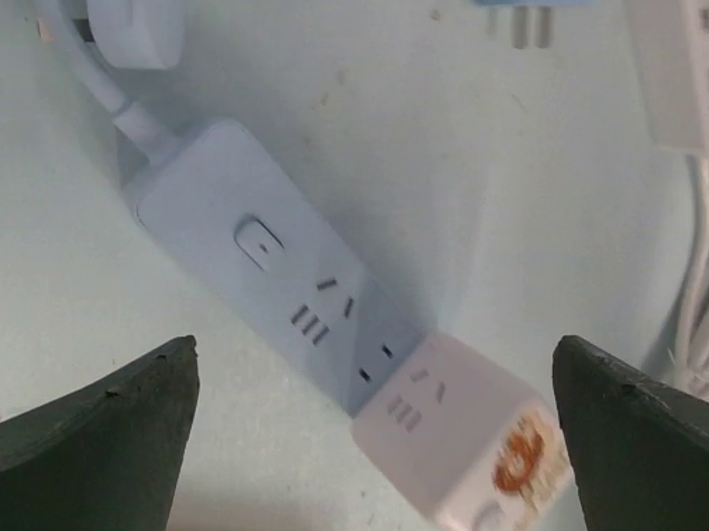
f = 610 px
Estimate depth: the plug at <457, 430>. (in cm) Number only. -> 20.8
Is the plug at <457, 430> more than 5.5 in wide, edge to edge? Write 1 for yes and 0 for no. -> 0
